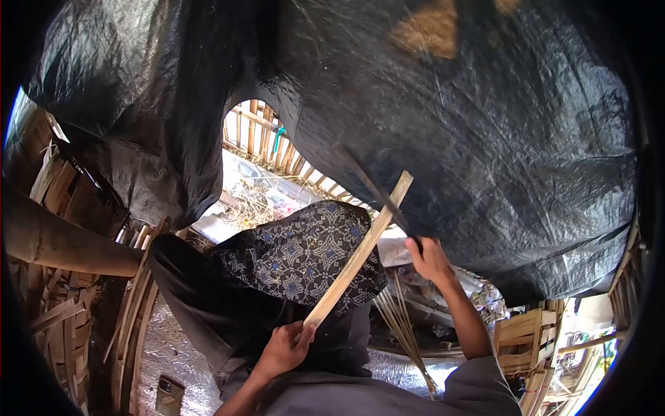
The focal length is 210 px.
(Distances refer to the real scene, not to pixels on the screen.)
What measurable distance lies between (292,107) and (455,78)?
0.469 m

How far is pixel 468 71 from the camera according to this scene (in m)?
0.312

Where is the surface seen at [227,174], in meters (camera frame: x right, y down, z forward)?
(-0.614, -0.150, 1.191)

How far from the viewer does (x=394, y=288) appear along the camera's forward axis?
1.132 m

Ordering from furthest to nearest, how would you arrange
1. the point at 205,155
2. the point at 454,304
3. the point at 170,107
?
the point at 205,155, the point at 454,304, the point at 170,107

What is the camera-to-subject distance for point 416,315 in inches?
45.48

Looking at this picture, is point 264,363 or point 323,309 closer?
point 264,363

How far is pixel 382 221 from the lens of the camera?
39.3 cm

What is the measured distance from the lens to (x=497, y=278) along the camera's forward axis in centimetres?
89.8

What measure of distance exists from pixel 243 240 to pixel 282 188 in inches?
28.85

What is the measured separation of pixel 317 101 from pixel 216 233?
0.823 m

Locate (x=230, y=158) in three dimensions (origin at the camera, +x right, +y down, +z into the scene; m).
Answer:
(-0.601, -0.249, 1.192)

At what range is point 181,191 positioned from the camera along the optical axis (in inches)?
19.97

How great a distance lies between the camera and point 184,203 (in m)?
0.572

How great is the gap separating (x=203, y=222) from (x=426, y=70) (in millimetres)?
1138

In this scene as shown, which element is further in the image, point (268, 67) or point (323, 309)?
point (268, 67)

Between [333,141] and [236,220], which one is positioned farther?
[236,220]

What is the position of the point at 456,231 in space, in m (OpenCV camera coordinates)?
(0.498, 0.126, 0.712)

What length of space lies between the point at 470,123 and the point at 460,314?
43.6 cm

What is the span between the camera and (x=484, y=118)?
1.263 ft

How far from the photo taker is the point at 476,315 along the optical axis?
0.296m

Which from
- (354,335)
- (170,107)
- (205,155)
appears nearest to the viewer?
(170,107)

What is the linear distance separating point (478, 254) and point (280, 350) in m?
0.843
